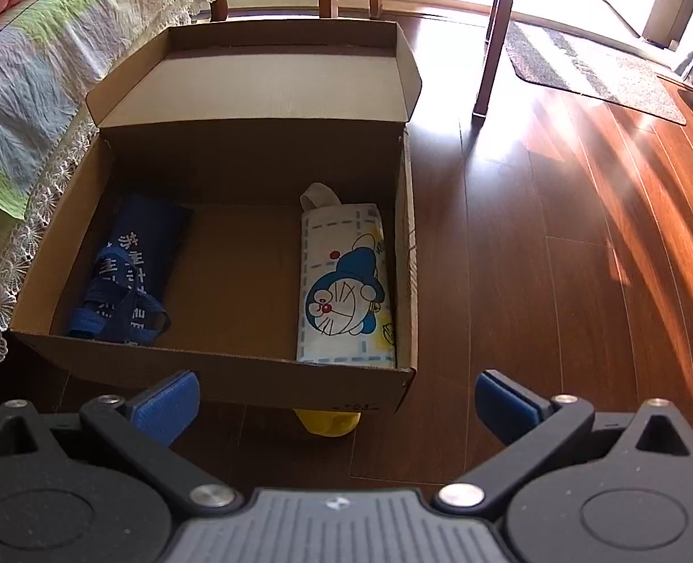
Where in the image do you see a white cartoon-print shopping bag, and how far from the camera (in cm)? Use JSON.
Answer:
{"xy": [347, 287], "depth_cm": 39.7}

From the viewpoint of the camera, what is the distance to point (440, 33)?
106.9 centimetres

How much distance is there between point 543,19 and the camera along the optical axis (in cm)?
115.4

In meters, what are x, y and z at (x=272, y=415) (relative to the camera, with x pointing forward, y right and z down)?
(0.542, -0.097, 0.179)

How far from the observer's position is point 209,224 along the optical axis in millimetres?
471

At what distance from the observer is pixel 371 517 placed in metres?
0.056

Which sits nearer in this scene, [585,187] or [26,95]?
[26,95]

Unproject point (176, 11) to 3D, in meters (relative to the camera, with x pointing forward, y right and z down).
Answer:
(0.700, -0.351, -0.559)

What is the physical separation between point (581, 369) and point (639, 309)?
18.4 cm

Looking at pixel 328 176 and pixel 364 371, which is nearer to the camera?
pixel 364 371

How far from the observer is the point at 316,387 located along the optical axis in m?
0.307

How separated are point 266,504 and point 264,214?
1.448ft

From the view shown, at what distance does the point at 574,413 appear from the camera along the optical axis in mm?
80

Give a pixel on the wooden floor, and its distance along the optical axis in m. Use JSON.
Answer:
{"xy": [604, 276], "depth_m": 0.654}

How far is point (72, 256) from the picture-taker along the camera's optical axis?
352 millimetres

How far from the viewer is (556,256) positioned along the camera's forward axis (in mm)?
675

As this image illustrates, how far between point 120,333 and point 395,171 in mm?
305

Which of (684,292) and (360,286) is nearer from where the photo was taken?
(360,286)

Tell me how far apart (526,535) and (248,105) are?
1.428 feet
